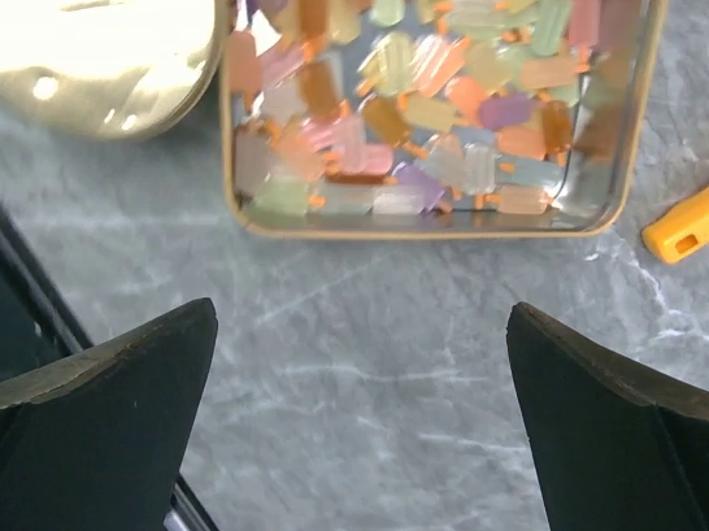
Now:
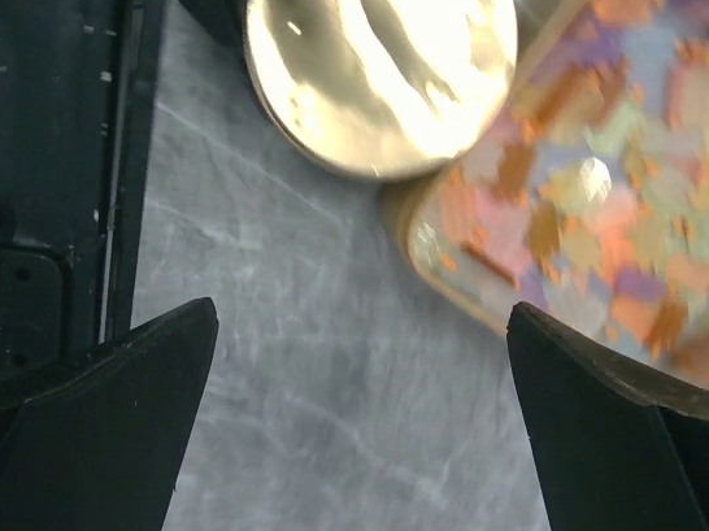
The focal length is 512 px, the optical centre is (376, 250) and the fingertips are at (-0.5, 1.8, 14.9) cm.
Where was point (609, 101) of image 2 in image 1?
out of view
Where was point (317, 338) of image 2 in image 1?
[267, 316]
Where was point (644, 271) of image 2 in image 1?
[505, 97]
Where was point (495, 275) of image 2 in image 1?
[367, 185]
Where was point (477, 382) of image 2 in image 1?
[424, 272]
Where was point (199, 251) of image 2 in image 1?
[130, 307]
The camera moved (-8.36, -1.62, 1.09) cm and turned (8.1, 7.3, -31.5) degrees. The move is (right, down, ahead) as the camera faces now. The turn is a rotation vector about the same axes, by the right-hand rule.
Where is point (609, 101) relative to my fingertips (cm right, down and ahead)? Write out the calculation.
In image 1: out of view, so can't triangulate
Depth ≈ 23.1 cm
Right of the camera = (x - centre x) × depth / focal length = (609 - 376) × 23.1 / 512 = 10.5 cm
Down from the camera = (y - centre y) × depth / focal length = (101 - 250) × 23.1 / 512 = -6.7 cm
From the fingertips = (right, down, depth) - fingertips = (10.5, -6.7, 23.1) - (-0.5, 1.8, 14.9) = (11.0, -8.5, 8.2) cm
Is that point where the fingertips would close? no
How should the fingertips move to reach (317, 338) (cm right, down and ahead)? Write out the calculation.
In image 1: (267, 316)
Lens distortion: small
Without the rotation = (267, 316) rotated by (-8.1, -7.3, 31.5) degrees = (157, 302)
Parallax in x = 157 - 317 = -160 px
Pixels from centre = 157 - 376 = -219 px
Depth = (focal length × move right - pixels from centre × move ahead) / parallax = (512 × (-8.36) - (-219) × 1.09) / (-160) = (-4280.32 - (-238.71)) / (-160) = -4041.61 / (-160) = 25.3 cm
Right of the camera = (x - centre x) × depth / focal length = (317 - 376) × 25.3 / 512 = -2.9 cm
Down from the camera = (y - centre y) × depth / focal length = (338 - 250) × 25.3 / 512 = 4.3 cm
From the fingertips = (right, down, depth) - fingertips = (-2.9, 4.3, 25.3) - (-0.5, 1.8, 14.9) = (-2.4, 2.5, 10.4) cm
Is that point where the fingertips would close? no
